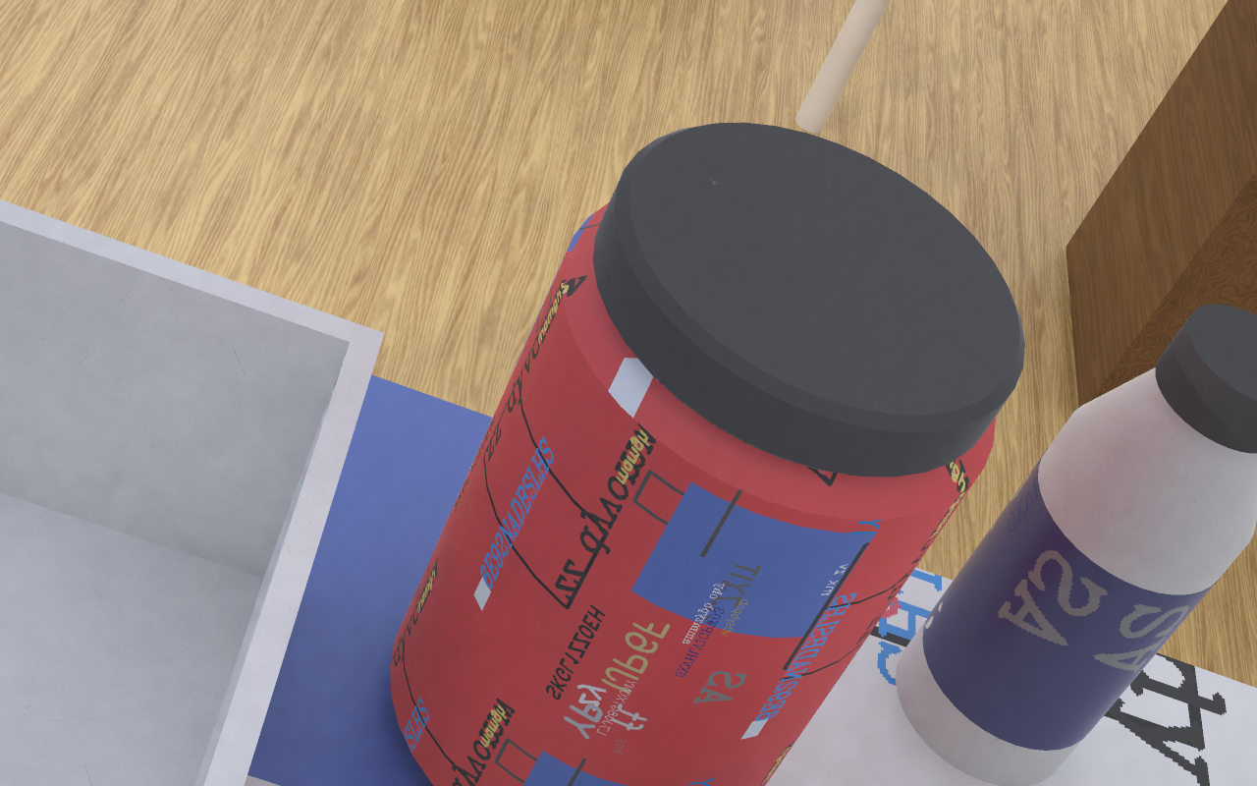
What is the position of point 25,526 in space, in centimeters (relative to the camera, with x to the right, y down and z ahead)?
(-12.6, 2.8, 42.0)

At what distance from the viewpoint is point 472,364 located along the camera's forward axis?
152.0 cm

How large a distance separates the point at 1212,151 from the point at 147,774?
1.42 meters

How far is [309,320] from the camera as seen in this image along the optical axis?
38.7 centimetres

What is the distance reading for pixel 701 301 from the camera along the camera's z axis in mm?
331

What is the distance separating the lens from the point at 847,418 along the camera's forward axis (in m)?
0.33

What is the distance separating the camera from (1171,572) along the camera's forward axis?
42.1 cm

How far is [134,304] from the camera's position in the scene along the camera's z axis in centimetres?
38.6

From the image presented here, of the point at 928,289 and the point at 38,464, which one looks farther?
the point at 38,464

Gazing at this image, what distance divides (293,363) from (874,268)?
0.379ft

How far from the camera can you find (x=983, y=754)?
0.46 metres

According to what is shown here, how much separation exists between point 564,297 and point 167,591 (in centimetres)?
12.5

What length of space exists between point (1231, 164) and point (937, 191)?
366 mm

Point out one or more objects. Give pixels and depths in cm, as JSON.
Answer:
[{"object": "bottle", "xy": [1093, 560], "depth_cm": 42.4}]

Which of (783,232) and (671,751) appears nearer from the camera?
(783,232)

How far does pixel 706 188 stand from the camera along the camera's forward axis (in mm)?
354

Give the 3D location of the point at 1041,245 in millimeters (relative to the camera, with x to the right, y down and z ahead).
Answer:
(393, -141, 1924)

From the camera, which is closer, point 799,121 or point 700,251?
point 700,251
